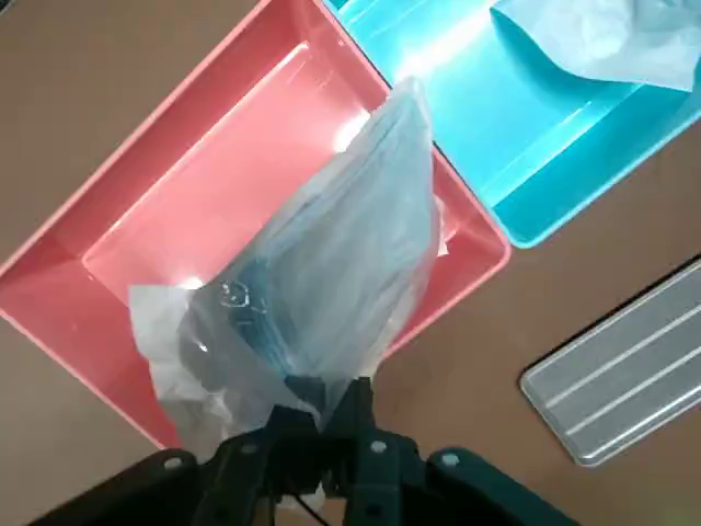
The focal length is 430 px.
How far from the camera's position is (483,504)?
8.6cm

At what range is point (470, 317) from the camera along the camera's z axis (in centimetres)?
43.1

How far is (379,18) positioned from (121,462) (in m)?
0.531

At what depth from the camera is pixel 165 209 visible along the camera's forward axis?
39.8 centimetres

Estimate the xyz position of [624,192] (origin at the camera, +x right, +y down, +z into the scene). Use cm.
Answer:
(25.8, -7.2, 39.9)

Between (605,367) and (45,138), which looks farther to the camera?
(605,367)

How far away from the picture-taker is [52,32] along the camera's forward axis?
35.7 cm

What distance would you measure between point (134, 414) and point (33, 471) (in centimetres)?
24.2

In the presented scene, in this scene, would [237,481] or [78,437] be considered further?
[78,437]

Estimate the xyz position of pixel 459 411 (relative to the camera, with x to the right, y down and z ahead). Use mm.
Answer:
(115, 157, 460)

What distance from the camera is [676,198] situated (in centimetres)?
40.1

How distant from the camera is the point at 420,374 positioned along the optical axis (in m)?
0.448

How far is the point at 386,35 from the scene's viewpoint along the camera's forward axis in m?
0.362

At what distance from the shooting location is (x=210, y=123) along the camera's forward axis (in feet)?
1.222

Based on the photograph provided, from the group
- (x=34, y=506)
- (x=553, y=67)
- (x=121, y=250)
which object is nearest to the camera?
(x=553, y=67)

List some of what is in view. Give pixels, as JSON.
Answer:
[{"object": "wrapped new mask", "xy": [328, 264]}]

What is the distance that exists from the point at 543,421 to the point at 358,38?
17.01 inches

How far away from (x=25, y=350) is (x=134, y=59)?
0.312m
